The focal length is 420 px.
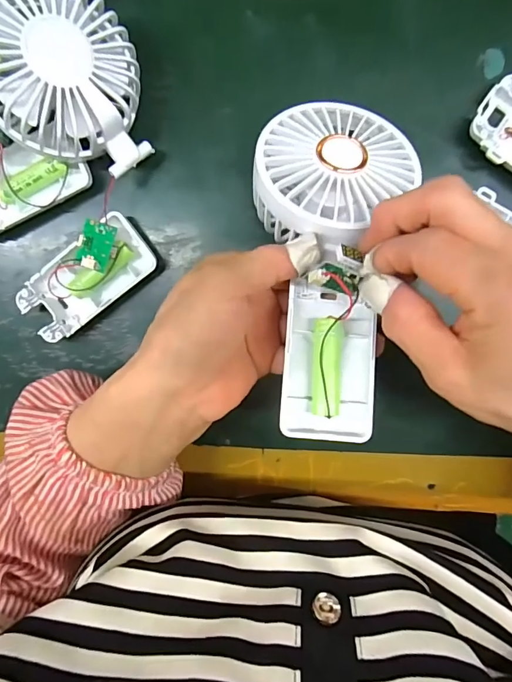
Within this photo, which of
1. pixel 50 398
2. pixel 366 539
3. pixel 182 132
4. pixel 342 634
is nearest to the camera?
pixel 342 634

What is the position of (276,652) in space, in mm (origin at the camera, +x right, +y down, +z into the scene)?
(9, 127, 174)

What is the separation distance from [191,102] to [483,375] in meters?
0.24

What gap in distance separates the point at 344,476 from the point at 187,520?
131 millimetres

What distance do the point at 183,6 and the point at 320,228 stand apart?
7.06 inches

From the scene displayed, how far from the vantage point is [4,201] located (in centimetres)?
27.4

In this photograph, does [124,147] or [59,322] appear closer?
[124,147]

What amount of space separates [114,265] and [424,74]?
0.23 metres

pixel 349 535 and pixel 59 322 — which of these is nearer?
pixel 349 535

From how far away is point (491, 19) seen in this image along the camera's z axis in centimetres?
25.5

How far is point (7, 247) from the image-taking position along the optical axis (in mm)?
291

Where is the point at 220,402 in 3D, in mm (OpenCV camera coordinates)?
(-17, 29, 204)

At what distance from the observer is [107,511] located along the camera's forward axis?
0.22m

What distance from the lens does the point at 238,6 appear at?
261 mm

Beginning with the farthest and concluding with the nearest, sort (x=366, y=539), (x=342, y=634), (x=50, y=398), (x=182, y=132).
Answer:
(x=182, y=132), (x=50, y=398), (x=366, y=539), (x=342, y=634)

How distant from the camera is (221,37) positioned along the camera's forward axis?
0.867 ft

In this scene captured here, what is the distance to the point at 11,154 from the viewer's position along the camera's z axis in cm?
27.2

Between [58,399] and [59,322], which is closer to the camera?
[58,399]

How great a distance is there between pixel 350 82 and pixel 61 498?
0.968 feet

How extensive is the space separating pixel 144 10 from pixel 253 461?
0.30m

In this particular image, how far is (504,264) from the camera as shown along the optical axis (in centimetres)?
15.2

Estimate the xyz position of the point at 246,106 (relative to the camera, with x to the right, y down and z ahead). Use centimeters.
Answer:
(-0.6, -14.9, 26.9)

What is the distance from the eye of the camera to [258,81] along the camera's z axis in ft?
0.88
